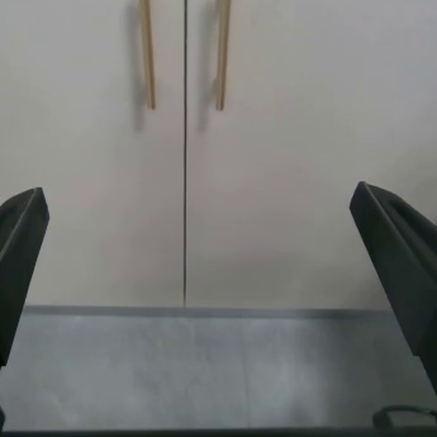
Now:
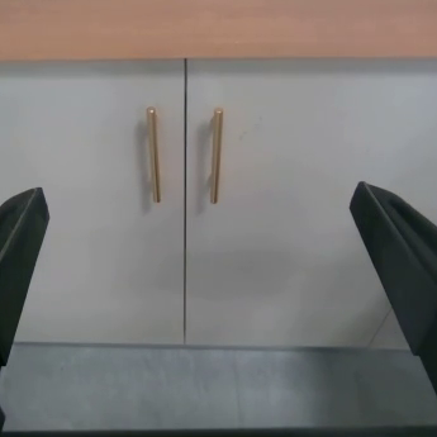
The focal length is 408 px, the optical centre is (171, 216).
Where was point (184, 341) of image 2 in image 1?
[183, 303]
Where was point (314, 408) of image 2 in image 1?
[328, 383]
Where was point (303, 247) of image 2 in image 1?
[322, 179]
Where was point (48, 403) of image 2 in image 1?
[32, 375]
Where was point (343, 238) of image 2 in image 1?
[370, 166]
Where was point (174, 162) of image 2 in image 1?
[172, 58]
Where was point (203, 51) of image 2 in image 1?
out of view
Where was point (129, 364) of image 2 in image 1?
[123, 333]
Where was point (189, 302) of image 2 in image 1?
[190, 253]
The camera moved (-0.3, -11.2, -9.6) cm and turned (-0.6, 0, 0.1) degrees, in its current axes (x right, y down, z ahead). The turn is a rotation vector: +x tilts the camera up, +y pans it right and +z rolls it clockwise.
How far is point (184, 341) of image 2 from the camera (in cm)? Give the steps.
Match in image 1: (183, 303)
Lens distortion: small
With the camera's turn undone = (183, 303) rotated by (0.6, 0, -0.1) degrees = (183, 299)
Shift in y = 299 - 341 = -42 px
Pixels from centre = 299 - 216 = 83 px
Depth = (focal length × move down - pixels from centre × move ahead) / shift = (408 × (-11.2) - 83 × (-9.6)) / (-42) = (-4569.6 - (-796.8)) / (-42) = -3772.8 / (-42) = 89.8 cm
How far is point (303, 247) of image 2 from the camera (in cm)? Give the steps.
Match in image 1: (322, 179)
Lens distortion: small
With the camera's turn undone = (322, 179) rotated by (0.6, 0, -0.1) degrees = (322, 174)
Shift in y = 174 - 247 = -73 px
Pixels from centre = 174 - 216 = -42 px
Depth = (focal length × move down - pixels from centre × move ahead) / shift = (408 × (-11.2) - (-42) × (-9.6)) / (-73) = (-4569.6 - 403.2) / (-73) = -4972.8 / (-73) = 68.1 cm
